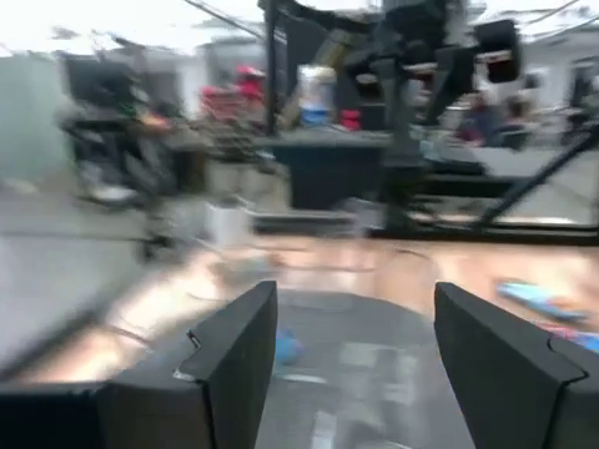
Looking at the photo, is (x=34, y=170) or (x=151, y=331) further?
(x=34, y=170)

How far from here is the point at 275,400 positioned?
1.002 ft

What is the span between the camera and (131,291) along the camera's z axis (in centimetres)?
47.7

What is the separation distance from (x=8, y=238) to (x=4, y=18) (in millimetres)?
1693

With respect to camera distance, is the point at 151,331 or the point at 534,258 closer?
the point at 151,331

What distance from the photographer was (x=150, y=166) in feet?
10.363

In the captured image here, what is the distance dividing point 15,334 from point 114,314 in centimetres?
180.7

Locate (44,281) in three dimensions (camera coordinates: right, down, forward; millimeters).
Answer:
(-1407, 314, 2281)

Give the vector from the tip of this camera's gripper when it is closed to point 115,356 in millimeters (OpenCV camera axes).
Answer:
(-181, 99, 261)

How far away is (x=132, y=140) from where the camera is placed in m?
3.066

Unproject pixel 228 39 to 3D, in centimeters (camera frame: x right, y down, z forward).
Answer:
(-52.9, -140.0, 308.2)

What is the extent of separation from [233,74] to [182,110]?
49.1cm

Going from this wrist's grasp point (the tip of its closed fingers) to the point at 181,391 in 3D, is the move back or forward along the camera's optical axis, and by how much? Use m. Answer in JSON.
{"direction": "back", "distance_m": 0.054}

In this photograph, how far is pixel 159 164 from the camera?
10.285 feet

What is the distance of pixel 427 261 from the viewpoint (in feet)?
1.642

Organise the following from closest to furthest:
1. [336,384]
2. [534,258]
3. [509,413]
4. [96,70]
[509,413]
[336,384]
[534,258]
[96,70]

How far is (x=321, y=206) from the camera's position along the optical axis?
2.556ft

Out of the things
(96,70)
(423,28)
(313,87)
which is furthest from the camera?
(96,70)

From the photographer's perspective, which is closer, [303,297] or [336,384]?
[336,384]

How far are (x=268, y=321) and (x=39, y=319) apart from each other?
7.390 feet

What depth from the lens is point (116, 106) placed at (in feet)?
9.481

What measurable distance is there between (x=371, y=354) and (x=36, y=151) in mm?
4164

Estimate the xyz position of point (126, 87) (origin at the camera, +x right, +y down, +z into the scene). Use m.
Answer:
(-1.196, -0.948, 2.858)

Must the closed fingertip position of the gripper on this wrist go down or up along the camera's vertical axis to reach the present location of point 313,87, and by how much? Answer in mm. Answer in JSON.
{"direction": "up", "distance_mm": 366}

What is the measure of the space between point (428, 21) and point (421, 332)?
29.8 centimetres

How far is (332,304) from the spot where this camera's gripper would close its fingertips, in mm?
319

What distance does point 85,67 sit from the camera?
2.771m
